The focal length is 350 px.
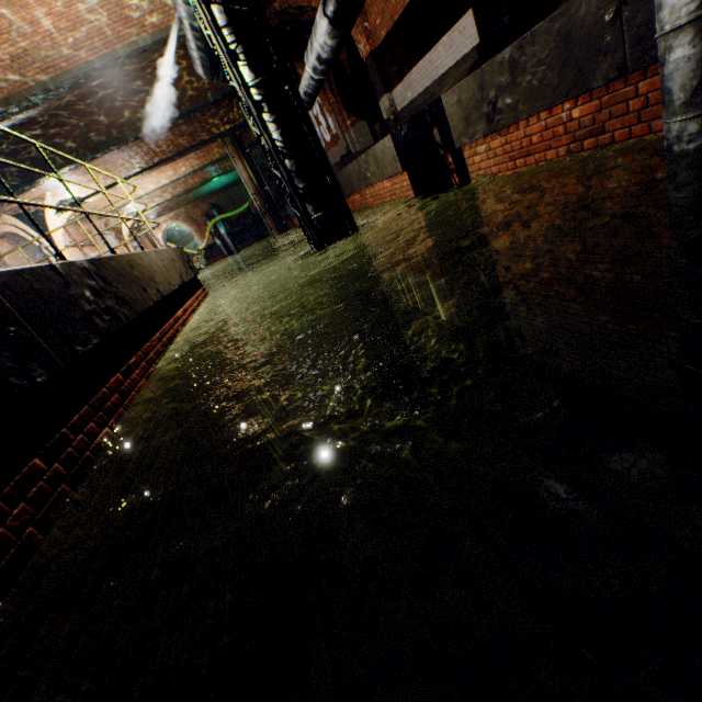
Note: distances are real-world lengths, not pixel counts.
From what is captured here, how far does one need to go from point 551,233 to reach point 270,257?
115 feet

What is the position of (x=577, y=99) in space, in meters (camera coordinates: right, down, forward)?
(2.08, -2.32, 3.23)

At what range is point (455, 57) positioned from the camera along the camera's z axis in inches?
286

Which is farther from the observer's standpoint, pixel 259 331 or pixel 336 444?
pixel 259 331

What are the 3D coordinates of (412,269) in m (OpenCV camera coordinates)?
(1.60, -2.11, 9.08)

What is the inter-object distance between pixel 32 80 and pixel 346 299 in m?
8.90

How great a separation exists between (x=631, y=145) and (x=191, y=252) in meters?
49.0

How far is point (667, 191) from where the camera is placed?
2.60m

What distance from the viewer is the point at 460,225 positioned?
605 centimetres

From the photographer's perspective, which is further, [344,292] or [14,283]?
[344,292]

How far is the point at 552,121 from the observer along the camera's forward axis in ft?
11.7

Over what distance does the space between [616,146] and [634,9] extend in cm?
94

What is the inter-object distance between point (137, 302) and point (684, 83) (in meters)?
4.93

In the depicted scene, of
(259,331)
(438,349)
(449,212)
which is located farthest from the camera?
(259,331)

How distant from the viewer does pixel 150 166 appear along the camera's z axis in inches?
677

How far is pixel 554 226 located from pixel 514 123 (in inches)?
49.0

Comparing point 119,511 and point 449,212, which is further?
point 449,212

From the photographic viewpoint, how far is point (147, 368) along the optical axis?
3.52m

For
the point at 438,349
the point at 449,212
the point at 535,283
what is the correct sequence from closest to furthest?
the point at 535,283 → the point at 449,212 → the point at 438,349

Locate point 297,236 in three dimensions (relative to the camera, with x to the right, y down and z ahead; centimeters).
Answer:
(-428, -922, 2822)

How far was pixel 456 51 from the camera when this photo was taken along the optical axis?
23.5 feet

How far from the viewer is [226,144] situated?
20.2 m

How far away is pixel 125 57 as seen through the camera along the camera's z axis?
27.5 feet
